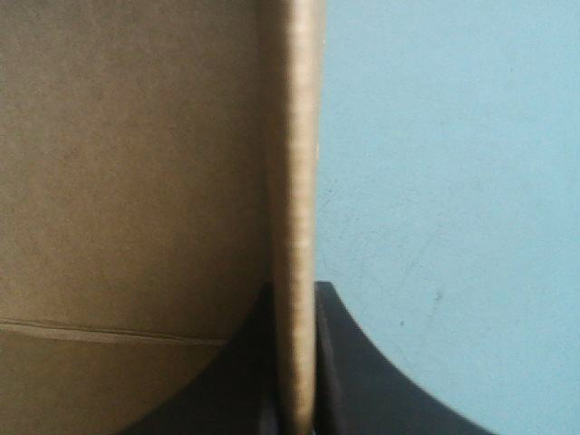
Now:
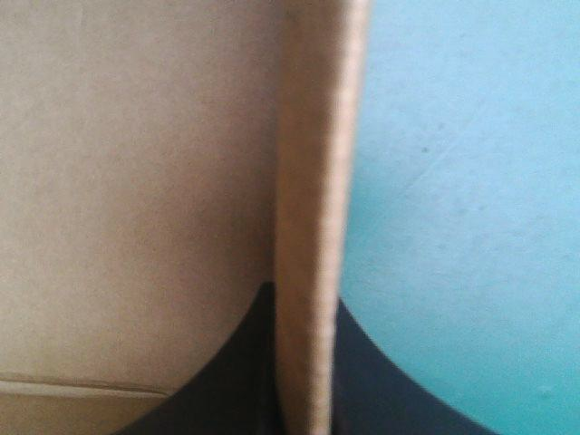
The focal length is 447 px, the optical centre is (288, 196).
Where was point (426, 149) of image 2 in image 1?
[336, 188]
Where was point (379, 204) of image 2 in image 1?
[316, 212]
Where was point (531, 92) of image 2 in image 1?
[378, 167]
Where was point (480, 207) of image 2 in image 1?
[362, 217]
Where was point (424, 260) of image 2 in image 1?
[338, 242]
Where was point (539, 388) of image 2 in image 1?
[399, 317]
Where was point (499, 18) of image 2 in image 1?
[363, 137]
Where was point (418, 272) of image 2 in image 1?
[335, 248]
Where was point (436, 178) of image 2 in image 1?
[341, 201]
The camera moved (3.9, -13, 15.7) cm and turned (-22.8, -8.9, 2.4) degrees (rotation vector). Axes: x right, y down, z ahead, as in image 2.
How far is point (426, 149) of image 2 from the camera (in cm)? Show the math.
In image 1: (336, 188)
Lens distortion: small
With the camera's turn undone = (336, 188) rotated by (22.8, 8.9, -2.4) degrees = (413, -9)
Parallax in y = -9 - 149 = -158 px
Pixels from centre = -9 - 196 = -205 px
Depth = (focal length * move down - pixels from centre * move ahead) / parallax = (447 * (-13) - (-205) * 15.7) / (-158) = (-5811 - (-3218.5)) / (-158) = -2592.5 / (-158) = 16.4 cm
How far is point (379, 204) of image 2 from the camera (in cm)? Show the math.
In image 1: (316, 212)
Lens distortion: small
With the camera's turn undone = (316, 212) rotated by (22.8, 8.9, -2.4) degrees = (389, 22)
Parallax in y = 22 - 204 = -182 px
Pixels from centre = 22 - 196 = -174 px
Depth = (focal length * move down - pixels from centre * move ahead) / parallax = (447 * (-13) - (-174) * 15.7) / (-182) = (-5811 - (-2731.8)) / (-182) = -3079.2 / (-182) = 16.9 cm
